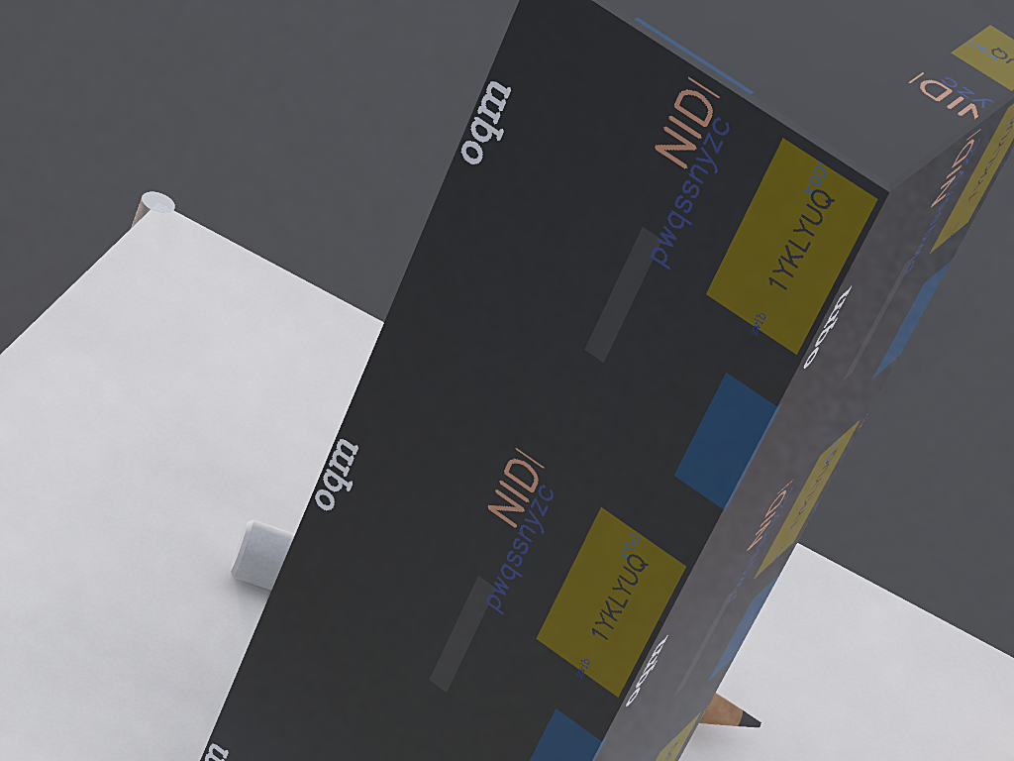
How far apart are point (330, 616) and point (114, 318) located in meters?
0.20

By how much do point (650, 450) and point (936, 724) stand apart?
0.798 ft

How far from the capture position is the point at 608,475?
19.92 inches

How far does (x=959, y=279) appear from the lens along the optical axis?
12.658 ft

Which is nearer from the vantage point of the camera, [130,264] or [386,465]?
[386,465]

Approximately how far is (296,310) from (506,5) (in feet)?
10.75

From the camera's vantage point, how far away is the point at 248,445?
70.9 centimetres

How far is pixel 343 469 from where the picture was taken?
53.4cm

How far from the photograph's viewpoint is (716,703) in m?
0.68

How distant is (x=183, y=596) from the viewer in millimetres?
660

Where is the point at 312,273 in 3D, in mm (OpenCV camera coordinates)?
(-214, -117, 3356)

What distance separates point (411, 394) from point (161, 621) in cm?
15.1

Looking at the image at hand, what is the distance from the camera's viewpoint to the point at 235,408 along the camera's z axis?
71.9 cm

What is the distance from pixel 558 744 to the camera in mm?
532

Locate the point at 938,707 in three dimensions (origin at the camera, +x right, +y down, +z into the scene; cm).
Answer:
(10.2, 7.8, 72.5)

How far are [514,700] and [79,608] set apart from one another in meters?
0.14

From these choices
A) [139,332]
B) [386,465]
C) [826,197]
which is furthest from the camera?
[139,332]

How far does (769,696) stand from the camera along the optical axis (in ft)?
2.31

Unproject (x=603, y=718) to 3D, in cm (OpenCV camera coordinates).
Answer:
(1.7, 5.8, 52.5)

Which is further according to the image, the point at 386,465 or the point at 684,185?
the point at 386,465

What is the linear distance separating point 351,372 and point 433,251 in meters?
0.24

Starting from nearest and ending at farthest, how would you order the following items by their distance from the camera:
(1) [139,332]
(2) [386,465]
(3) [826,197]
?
(3) [826,197]
(2) [386,465]
(1) [139,332]
